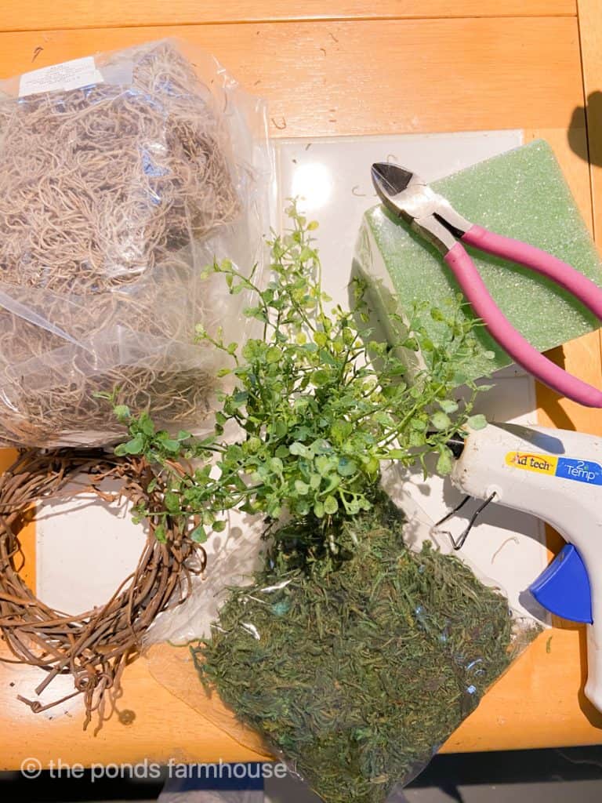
- front-most of the blue glue gun trigger, the green sprig: green sprig
- front-most of the white paper label on bag at [60, 77], the spot at [348, 138]: white paper label on bag at [60, 77]
- front-most of the spot at [576, 645], the spot at [219, 164]: spot at [219, 164]
- Distance (the blue glue gun trigger at [565, 587], the white paper label on bag at [60, 77]) (metres): 0.394
- the spot at [519, 241] z distance from camera (metres): 0.511
